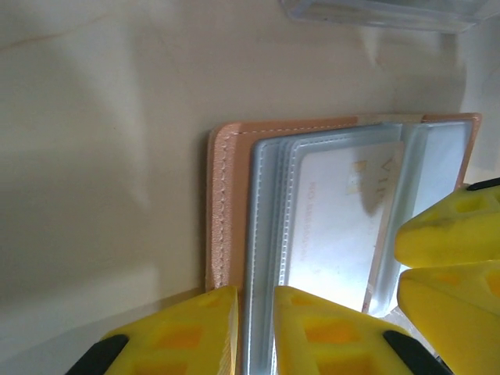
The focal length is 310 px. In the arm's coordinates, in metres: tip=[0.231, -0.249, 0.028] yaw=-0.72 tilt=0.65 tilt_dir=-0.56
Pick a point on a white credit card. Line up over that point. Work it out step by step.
White credit card: at (346, 183)
Spot straight below the gripper: (247, 294)
Offset right in the picture ≈ 0.038 m
Offset up in the picture ≈ 0.029 m
Picture right, in the arm's axes = (cos(yaw), sin(yaw)) = (cos(-0.72), sin(-0.72)) = (0.752, -0.659)
Picture up, in the arm's axes = (-sin(yaw), cos(yaw)) = (0.659, 0.752)
Move = offset right · picture right + offset up · picture up = 0.038 · (0.752, -0.659) + 0.029 · (0.659, 0.752) = (0.048, -0.003) m
Target = tip + move = (0.231, -0.249) + (0.048, -0.003) = (0.279, -0.252) m
Distance to move = √(0.048² + (-0.003)²) = 0.048 m
Lined up before moving (within 0.02 m)? 0.048 ≥ 0.02, so no
